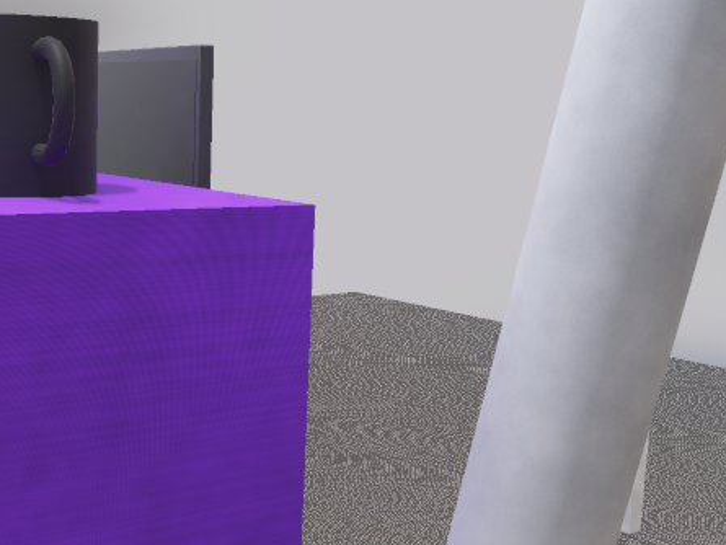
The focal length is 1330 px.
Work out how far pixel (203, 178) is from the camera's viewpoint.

I'd estimate 80.2cm.

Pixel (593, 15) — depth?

The depth is 59.6cm.

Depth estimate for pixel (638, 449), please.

Looks like 61.8cm.

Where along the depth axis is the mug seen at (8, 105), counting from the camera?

Looks like 64.3cm.

